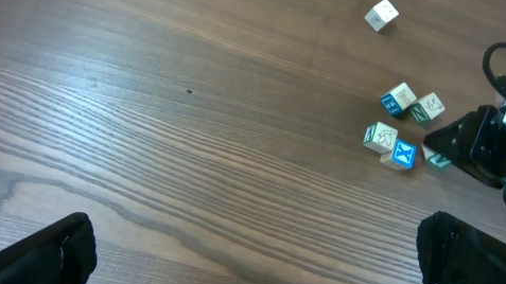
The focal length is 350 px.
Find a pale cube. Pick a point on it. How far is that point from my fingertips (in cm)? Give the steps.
Where the fingertips would meet: pixel (259, 230), depth ≈ 9.5 cm
Pale cube: pixel (383, 13), depth ≈ 49.7 cm
Ahead = object depth − fingertip depth = 49.7 − 9.5 = 40.2 cm
Right of the fingertips ≈ 17.5 cm
Down from the fingertips ≈ -17.2 cm
Distance = √(ahead² + right² + down²) = √(40.2² + 17.5² + (-17.2)²) = 47.1 cm
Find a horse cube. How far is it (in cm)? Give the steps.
Pixel: (400, 98)
Opposite edges: (386, 108), (410, 90)
Span in pixels = √((410 − 386)² + (108 − 90)²) = 30 px
True span ≈ 4.0 cm
Distance from the camera = focal length × true span / span in pixels = 350 × 4.0 / 30 = 46.7 cm
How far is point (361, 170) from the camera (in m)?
0.457
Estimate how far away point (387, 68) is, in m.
0.508
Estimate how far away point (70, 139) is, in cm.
40.3
